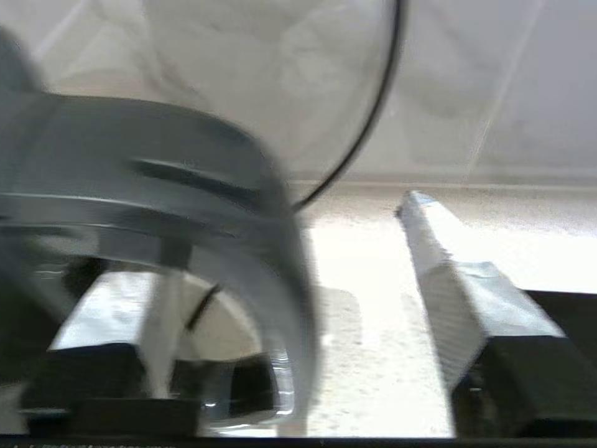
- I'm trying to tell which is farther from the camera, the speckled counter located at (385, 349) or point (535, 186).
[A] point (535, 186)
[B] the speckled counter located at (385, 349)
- [A] point (535, 186)
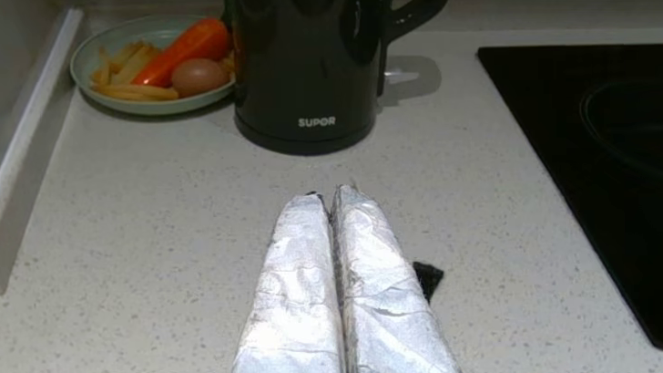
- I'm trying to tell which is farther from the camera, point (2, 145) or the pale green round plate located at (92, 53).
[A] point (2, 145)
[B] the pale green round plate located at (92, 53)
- [B] the pale green round plate located at (92, 53)
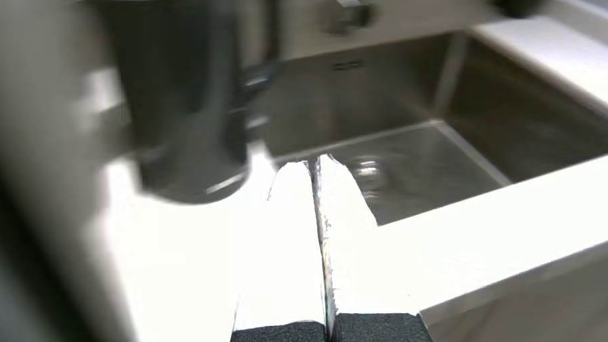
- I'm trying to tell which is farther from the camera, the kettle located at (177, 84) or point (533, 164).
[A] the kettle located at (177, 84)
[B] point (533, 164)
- [B] point (533, 164)
